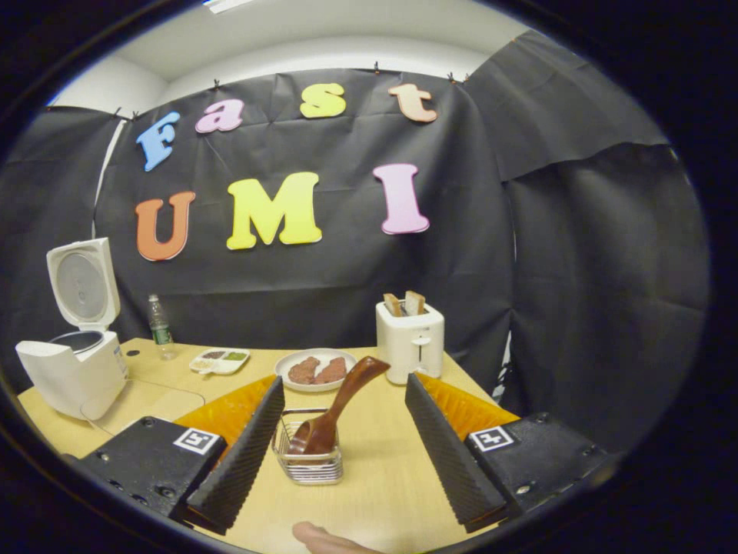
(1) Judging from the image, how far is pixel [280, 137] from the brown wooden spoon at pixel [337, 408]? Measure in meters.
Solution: ~1.015 meters
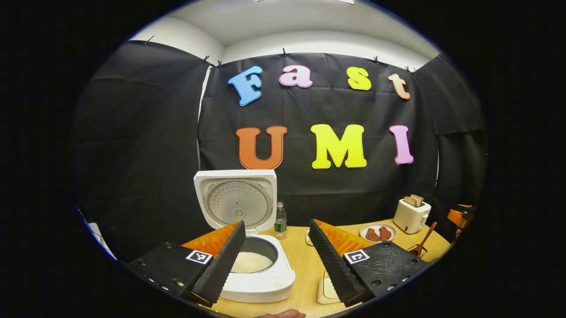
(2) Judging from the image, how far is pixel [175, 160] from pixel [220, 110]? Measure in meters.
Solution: ~0.478 meters
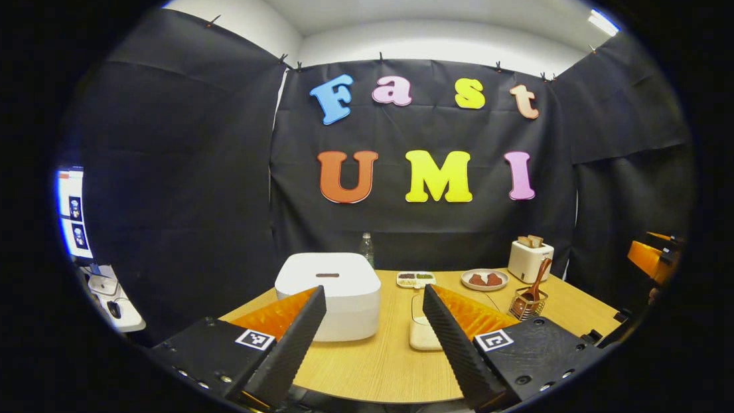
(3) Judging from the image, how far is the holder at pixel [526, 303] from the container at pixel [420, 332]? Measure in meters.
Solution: ~0.278 meters
